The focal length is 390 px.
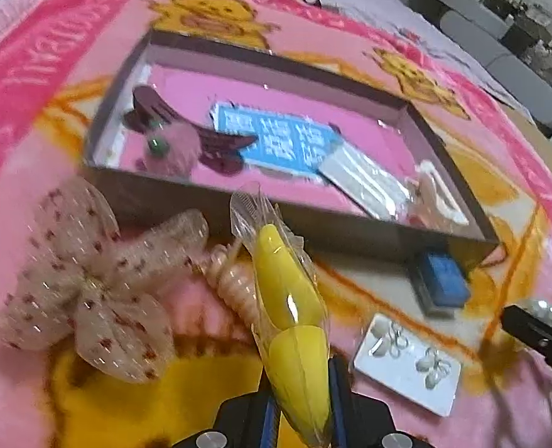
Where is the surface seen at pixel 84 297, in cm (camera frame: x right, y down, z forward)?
(-7.9, 2.8, 14.3)

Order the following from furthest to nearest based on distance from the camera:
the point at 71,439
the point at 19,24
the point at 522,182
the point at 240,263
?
the point at 522,182, the point at 19,24, the point at 240,263, the point at 71,439

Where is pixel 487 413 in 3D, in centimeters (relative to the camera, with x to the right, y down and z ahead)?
(13.5, 11.8, 19.9)

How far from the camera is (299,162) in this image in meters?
0.307

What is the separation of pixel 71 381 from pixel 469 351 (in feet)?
0.795

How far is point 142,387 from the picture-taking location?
14.8 centimetres

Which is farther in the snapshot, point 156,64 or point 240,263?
point 156,64

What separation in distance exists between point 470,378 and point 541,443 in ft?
0.289

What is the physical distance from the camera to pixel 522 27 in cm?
185.4

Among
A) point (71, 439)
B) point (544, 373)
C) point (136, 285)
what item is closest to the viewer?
point (71, 439)

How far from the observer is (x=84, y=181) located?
171 millimetres

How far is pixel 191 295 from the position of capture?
0.632ft

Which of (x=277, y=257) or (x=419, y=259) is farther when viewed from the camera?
(x=419, y=259)

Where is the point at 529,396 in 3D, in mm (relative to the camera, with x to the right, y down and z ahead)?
(189, 124, 222)

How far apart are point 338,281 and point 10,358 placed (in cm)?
19.0

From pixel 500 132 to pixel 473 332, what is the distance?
576 mm

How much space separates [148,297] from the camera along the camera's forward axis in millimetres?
159

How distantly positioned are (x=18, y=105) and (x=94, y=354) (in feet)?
0.795

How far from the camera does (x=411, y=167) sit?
0.382m

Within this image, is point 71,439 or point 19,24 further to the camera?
point 19,24

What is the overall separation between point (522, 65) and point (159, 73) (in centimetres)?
203.5

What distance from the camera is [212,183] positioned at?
258 mm

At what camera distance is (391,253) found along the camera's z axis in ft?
0.854
